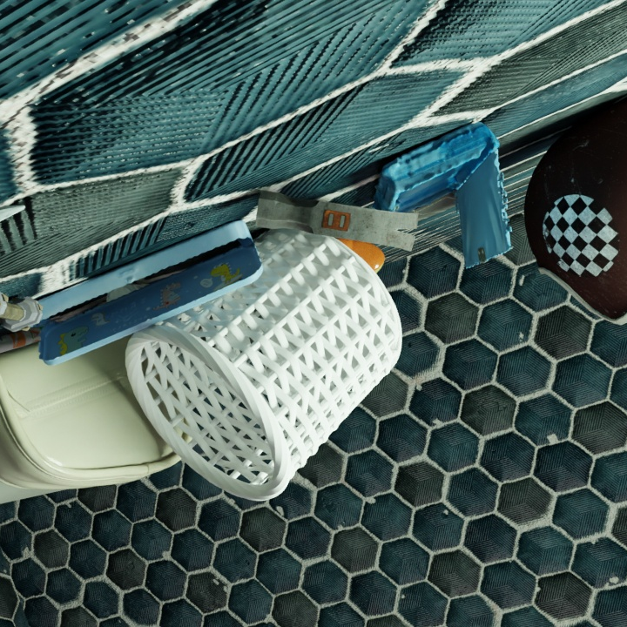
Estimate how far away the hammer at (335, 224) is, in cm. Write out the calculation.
Edges: (256, 209), (413, 235)
Real size across the view: about 13.7 cm
Size in pixels = sqrt((413 - 256)^2 + (235 - 209)^2) = 159 px
Focal length: about 800 px
Distance = focal length * real size / size in pixels = 800 * 13.7 / 159 = 68.9 cm
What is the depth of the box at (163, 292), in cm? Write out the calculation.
Edges: (40, 337), (256, 250)
Real size across the view: about 20.0 cm
Size in pixels = sqrt((256 - 40)^2 + (337 - 250)^2) = 233 px
Distance = focal length * real size / size in pixels = 800 * 20.0 / 233 = 68.7 cm
